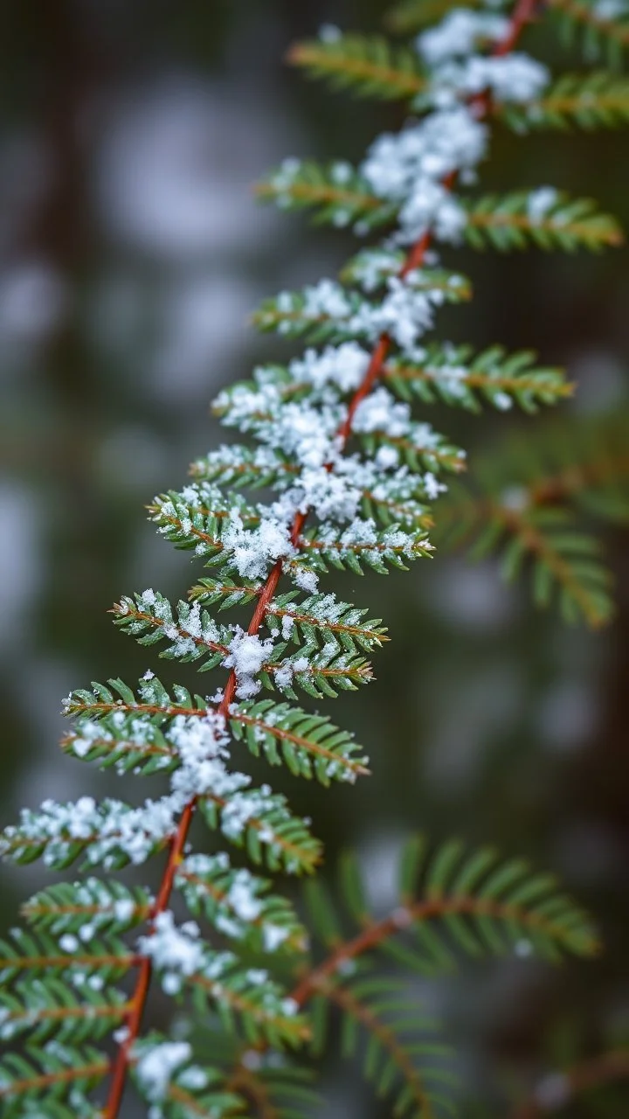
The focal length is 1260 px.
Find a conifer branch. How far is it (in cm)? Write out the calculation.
Location: (362, 65)
Endpoints: (289, 51), (425, 79)
Apparent size = √((425 − 289)² + (79 − 51)²) = 139 px
Actual size ≈ 2.4 cm
Depth = focal length × actual size / apparent size = 1260 × 2.4 / 139 = 21.8 cm
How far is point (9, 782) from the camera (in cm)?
28.3
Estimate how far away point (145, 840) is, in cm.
15.7
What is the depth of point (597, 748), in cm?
29.7
